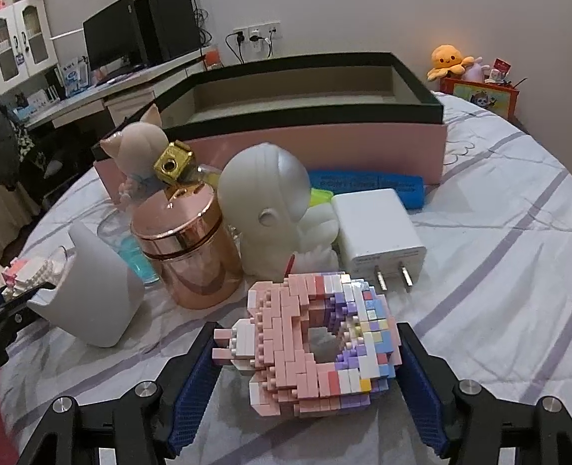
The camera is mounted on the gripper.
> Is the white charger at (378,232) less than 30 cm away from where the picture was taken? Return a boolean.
true
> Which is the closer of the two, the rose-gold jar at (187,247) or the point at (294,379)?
the point at (294,379)
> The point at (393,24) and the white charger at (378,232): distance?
about 134.6 cm
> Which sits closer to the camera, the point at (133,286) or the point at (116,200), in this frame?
the point at (133,286)
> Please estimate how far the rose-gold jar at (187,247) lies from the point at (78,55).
about 243.1 cm
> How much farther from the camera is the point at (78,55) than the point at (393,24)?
about 51.6 cm
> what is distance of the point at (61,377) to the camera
about 12.1 cm
